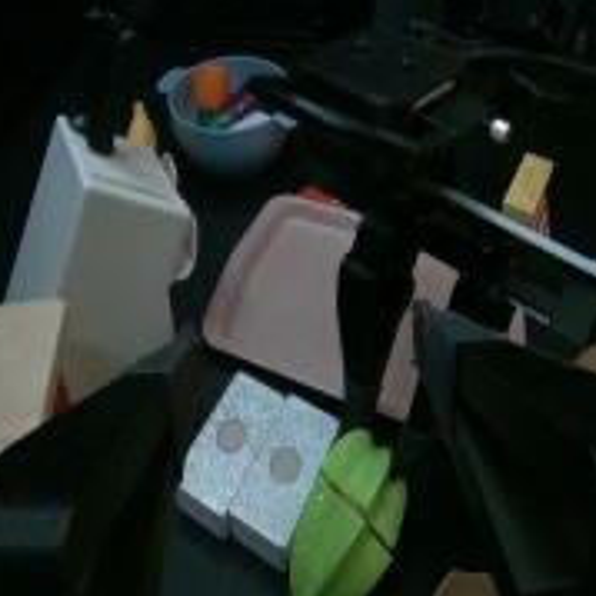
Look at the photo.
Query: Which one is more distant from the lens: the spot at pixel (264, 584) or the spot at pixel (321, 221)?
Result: The spot at pixel (321, 221).
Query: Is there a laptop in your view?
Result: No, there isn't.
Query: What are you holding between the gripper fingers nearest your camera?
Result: Nothing, as far as I can see.
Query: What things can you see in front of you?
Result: Pink tray, bowl of toys, green fruit-like toy, speckled blocks, white box, yellow block
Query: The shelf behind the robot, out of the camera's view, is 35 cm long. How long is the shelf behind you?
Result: The shelf behind me is 35 cm long.
